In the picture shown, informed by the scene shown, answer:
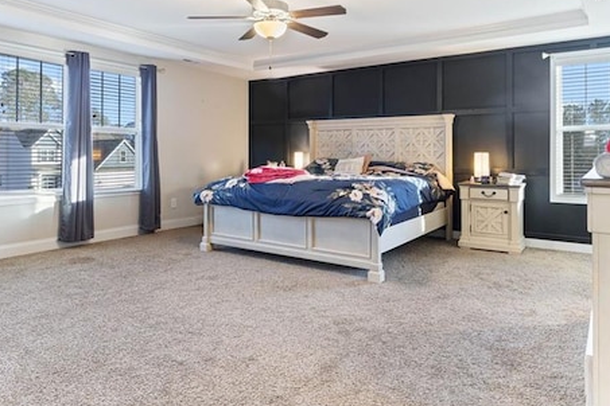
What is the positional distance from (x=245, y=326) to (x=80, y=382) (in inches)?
38.7

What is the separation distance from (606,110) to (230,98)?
5.28 m

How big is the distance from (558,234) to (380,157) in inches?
94.4

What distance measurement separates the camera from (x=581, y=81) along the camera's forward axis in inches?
191

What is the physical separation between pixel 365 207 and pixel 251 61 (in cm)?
379

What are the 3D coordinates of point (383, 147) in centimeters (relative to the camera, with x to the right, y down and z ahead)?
(112, -80, 616)

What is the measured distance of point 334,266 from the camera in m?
4.29

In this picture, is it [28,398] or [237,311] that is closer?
[28,398]

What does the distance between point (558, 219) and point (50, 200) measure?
588 centimetres

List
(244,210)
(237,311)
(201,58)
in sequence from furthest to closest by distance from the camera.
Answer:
1. (201,58)
2. (244,210)
3. (237,311)

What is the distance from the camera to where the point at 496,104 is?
17.3ft

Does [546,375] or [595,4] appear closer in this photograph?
[546,375]

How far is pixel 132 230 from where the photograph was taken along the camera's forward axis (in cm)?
595

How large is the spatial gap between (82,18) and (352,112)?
3.68 metres

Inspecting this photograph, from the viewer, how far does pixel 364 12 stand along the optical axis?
169 inches

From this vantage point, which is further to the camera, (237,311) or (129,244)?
(129,244)

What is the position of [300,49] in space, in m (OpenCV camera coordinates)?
(-0.06, -2.12, 5.86)

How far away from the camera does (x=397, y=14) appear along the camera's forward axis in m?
4.33

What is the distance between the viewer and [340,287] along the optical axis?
365 cm

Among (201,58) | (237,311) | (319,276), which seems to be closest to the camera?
(237,311)

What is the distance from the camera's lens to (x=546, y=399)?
1.96m

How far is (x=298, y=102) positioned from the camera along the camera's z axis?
276 inches

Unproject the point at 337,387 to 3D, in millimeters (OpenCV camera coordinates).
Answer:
(152, 864, 2084)
